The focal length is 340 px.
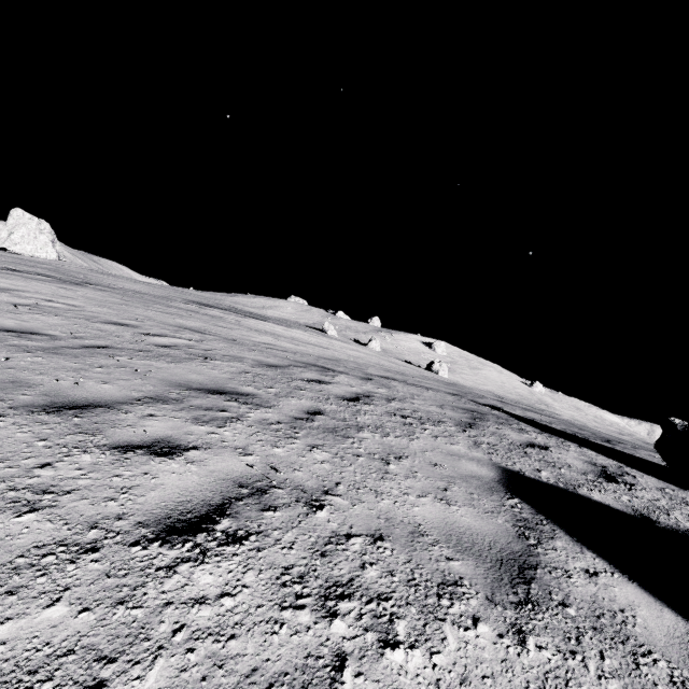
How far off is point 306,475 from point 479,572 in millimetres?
1520

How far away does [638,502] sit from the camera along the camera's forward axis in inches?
176

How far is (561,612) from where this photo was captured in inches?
84.2

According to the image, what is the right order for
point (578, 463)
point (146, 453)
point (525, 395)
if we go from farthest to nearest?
point (525, 395) → point (578, 463) → point (146, 453)

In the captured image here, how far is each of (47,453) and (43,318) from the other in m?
6.42

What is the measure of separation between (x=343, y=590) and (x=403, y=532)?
785 mm

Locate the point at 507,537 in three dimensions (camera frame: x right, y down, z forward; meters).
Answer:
(1.35, 1.60, 2.84)

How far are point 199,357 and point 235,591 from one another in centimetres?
551

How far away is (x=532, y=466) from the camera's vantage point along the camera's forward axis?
4.81 meters

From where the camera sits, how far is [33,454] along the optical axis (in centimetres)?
251

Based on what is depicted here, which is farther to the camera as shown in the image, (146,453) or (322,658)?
(146,453)

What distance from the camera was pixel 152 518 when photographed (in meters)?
2.16

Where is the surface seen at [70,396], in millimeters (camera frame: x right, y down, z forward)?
(-2863, 546, 3600)

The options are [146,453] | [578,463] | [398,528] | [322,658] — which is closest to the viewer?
[322,658]

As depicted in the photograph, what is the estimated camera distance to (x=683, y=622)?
2.30 m

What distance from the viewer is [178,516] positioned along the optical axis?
87.4 inches

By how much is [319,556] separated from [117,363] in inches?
181

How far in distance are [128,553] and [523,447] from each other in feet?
18.6

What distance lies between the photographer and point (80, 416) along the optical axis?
10.6 feet

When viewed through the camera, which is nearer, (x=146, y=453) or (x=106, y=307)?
(x=146, y=453)

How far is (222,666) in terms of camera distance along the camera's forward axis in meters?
1.45

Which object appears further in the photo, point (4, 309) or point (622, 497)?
point (4, 309)

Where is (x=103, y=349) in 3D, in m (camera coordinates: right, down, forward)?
(-4.14, 0.08, 5.92)
